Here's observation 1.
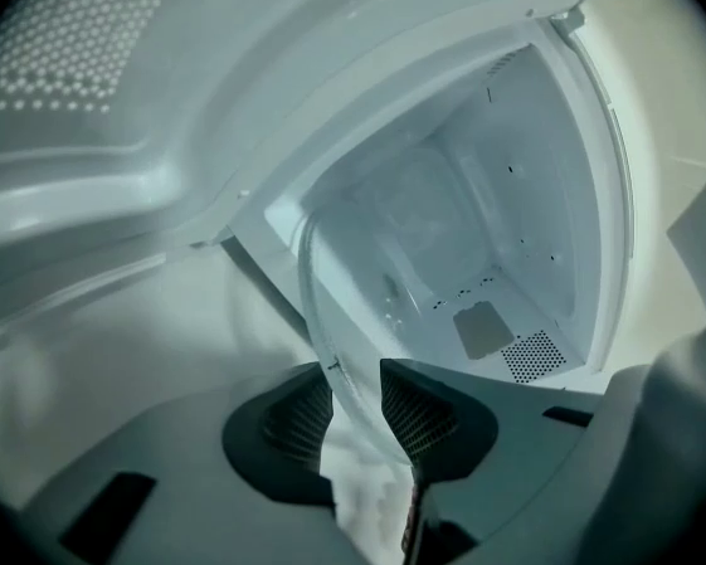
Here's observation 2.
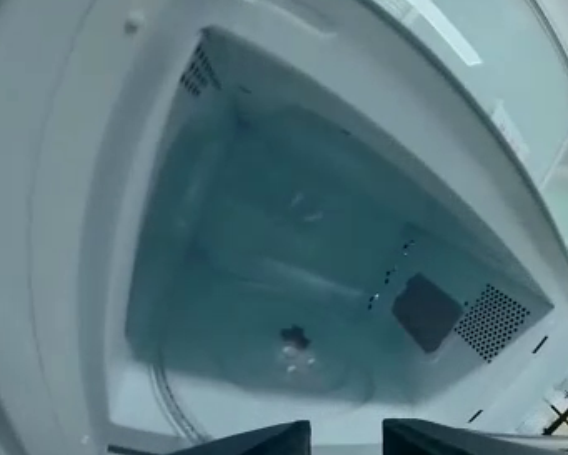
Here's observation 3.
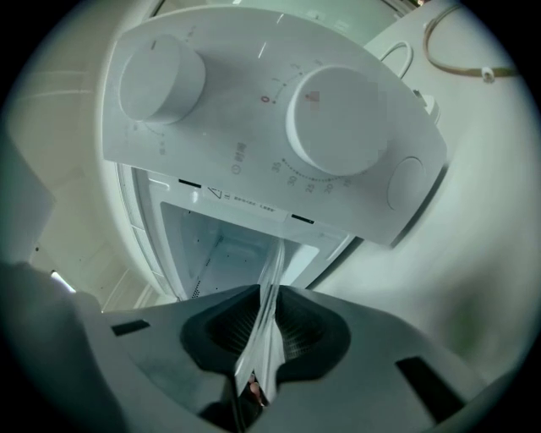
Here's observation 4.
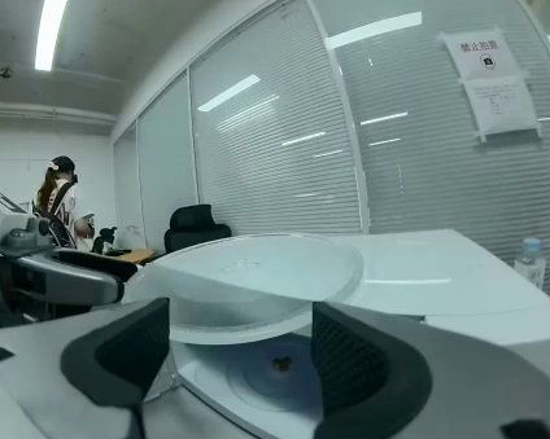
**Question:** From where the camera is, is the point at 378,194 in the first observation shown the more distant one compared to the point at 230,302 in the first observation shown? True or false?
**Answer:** True.

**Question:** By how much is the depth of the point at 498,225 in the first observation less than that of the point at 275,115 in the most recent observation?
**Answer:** 0.706 m.

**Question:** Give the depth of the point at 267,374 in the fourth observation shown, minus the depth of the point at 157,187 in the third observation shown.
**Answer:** 0.205 m.

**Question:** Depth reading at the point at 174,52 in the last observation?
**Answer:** 1.283 m.

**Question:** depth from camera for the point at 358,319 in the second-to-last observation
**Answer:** 0.051 m.

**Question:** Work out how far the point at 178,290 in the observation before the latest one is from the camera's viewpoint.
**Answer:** 0.226 m.

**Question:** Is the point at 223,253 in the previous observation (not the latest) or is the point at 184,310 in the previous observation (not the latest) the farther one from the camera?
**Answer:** The point at 223,253 in the previous observation (not the latest).

